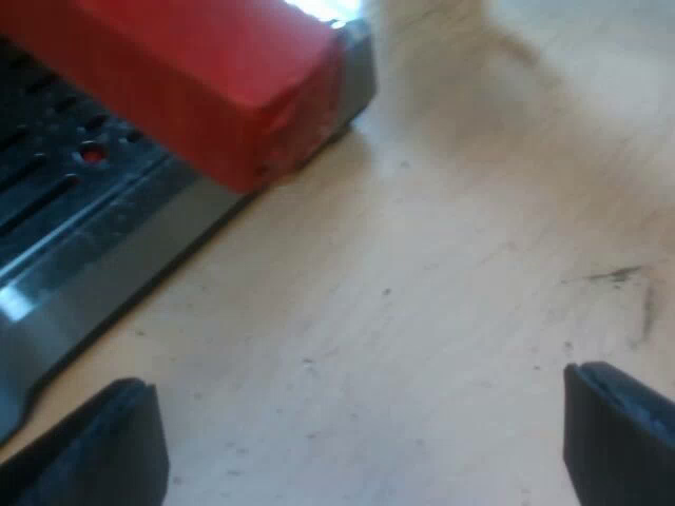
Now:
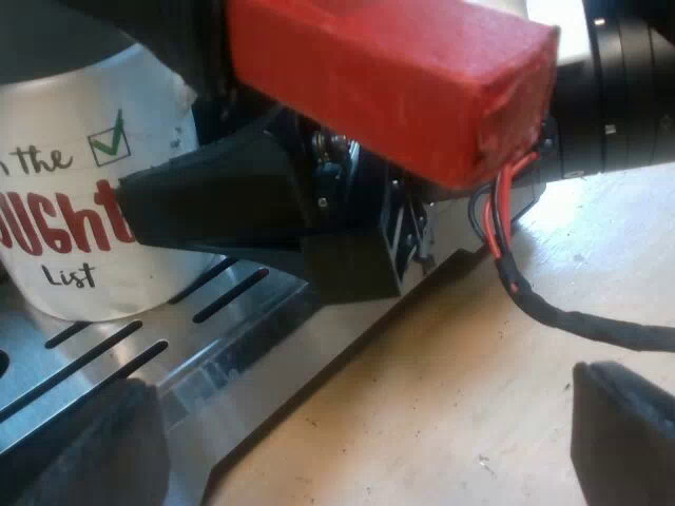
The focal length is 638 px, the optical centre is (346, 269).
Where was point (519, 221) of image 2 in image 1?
[354, 122]
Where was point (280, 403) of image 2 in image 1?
[105, 320]
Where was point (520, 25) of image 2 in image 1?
[305, 30]
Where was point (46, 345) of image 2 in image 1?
out of view
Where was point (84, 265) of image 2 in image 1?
out of view
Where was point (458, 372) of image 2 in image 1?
[289, 280]
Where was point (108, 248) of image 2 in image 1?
out of view
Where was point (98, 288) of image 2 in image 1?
out of view
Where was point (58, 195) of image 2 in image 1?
out of view
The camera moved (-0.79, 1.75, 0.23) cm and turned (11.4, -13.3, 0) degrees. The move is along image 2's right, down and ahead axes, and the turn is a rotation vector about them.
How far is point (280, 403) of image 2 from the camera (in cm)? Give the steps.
In image 1: (105, 320)
Lens distortion: small
Without the rotation = (105, 320) rotated by (-11.4, 13.3, 0) degrees = (258, 445)
Shift in y = 445 − 403 = 42 px
Pixels from centre = 445 − 269 = 176 px
Depth = (focal length × move down − pixels from centre × move ahead) / shift = (638 × 1.75 − 176 × 0.23) / 42 = (1116.5 − 40.48) / 42 = 1076.02 / 42 = 25.6 cm
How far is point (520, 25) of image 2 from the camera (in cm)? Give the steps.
In image 1: (305, 30)
Lens distortion: small
Without the rotation = (305, 30) rotated by (-11.4, 13.3, 0) degrees = (453, 165)
Shift in y = 165 − 25 = 140 px
Pixels from centre = 165 − 269 = -104 px
Depth = (focal length × move down − pixels from centre × move ahead) / shift = (638 × 1.75 − (-104) × 0.23) / 140 = (1116.5 − (-23.92)) / 140 = 1140.42 / 140 = 8.1 cm
